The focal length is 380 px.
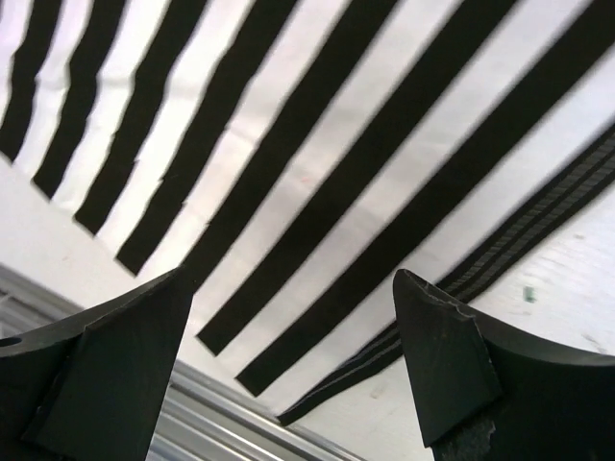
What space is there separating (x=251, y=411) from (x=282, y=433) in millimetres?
27

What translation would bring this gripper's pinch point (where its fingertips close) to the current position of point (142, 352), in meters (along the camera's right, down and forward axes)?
(-0.040, 0.017, -0.043)

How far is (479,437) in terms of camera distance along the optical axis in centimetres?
7.7

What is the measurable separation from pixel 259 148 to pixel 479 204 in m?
0.112

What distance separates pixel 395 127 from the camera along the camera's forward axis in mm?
174

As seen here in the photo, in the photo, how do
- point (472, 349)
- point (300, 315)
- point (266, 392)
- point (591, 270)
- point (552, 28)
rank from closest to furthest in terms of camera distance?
point (472, 349) → point (552, 28) → point (591, 270) → point (300, 315) → point (266, 392)

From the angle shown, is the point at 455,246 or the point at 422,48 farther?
the point at 455,246

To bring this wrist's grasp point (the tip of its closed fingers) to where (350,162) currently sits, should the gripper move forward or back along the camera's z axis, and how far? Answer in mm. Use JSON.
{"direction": "forward", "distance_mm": 36}

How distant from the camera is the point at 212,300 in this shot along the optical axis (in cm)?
24.3

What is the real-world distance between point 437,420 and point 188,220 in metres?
0.176

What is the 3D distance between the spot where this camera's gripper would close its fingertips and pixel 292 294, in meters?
0.075

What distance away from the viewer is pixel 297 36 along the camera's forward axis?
17.4 centimetres

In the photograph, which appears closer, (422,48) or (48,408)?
(48,408)

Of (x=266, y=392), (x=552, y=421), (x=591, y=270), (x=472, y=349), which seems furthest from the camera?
(x=266, y=392)

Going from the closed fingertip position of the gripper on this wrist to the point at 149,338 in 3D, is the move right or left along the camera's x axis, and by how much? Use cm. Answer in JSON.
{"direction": "left", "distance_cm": 4.0}

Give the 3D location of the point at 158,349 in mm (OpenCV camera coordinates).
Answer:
(-47, 35, 116)

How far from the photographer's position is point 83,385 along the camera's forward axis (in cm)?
7.8

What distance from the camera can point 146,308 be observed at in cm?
10.8

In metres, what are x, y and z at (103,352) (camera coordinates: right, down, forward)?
(-0.047, 0.027, 0.086)

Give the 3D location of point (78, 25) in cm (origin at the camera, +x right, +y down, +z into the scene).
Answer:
(-12.7, -11.7, 20.6)

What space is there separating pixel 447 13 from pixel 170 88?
14.1 centimetres

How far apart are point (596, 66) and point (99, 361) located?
7.64 inches

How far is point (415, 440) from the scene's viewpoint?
0.231 metres

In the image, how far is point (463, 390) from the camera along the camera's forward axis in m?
0.084

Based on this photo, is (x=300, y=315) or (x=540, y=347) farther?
(x=300, y=315)

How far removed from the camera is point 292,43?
175 millimetres

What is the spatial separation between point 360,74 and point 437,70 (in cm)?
3.3
